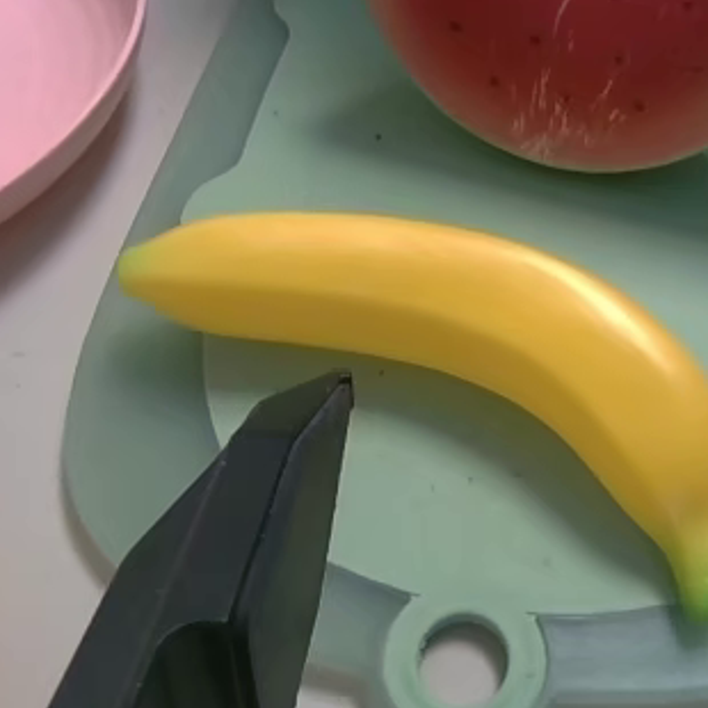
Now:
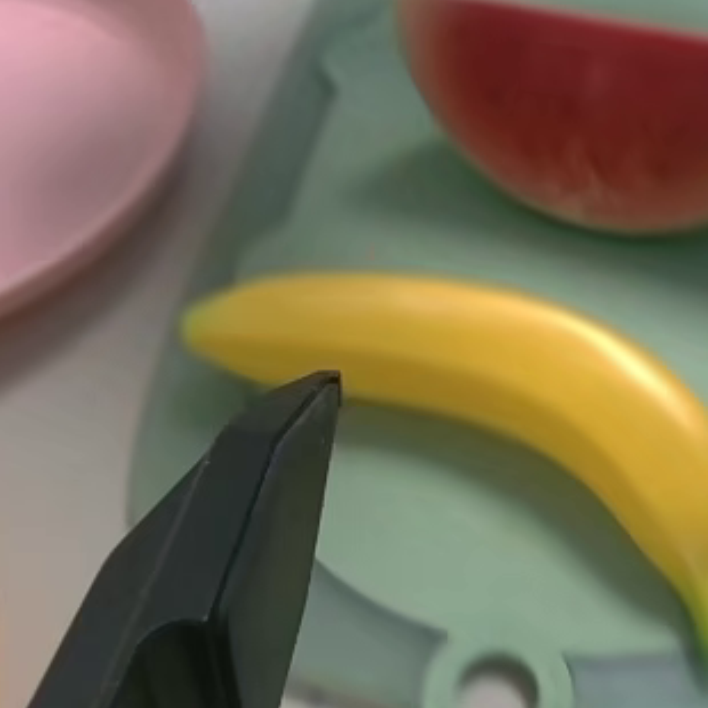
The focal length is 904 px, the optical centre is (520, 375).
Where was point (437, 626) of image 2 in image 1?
[399, 589]
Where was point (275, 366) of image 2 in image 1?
[228, 313]
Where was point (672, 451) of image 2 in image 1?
[649, 395]
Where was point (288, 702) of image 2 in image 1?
hidden
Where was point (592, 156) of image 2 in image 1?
[562, 90]
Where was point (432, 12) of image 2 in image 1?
out of view
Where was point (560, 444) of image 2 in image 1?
[530, 391]
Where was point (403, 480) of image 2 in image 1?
[362, 434]
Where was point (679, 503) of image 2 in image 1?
[657, 451]
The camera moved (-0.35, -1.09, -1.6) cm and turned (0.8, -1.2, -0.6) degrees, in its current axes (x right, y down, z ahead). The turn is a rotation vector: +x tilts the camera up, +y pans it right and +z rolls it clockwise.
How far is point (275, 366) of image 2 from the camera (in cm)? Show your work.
In image 1: (228, 313)
Lens distortion: small
Corrected for the turn = (228, 313) rotated by (-0.8, 1.2, 0.6) degrees = (250, 323)
Shift in y = 323 - 366 = -43 px
Pixels from centre = 323 - 375 = -52 px
Depth = (focal length × move down - pixels from centre × move ahead) / shift = (904 × (-1.09) - (-52) × (-1.6)) / (-43) = (-985.36 - 83.2) / (-43) = -1068.56 / (-43) = 24.9 cm
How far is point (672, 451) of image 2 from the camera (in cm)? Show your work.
In image 1: (649, 395)
Lens distortion: small
Corrected for the turn = (649, 395) rotated by (-0.8, 1.2, 0.6) degrees = (668, 409)
Shift in y = 409 - 451 = -42 px
Pixels from centre = 409 - 375 = 34 px
Depth = (focal length × move down - pixels from centre × move ahead) / shift = (904 × (-1.09) - 34 × (-1.6)) / (-42) = (-985.36 - (-54.4)) / (-42) = -930.96 / (-42) = 22.2 cm
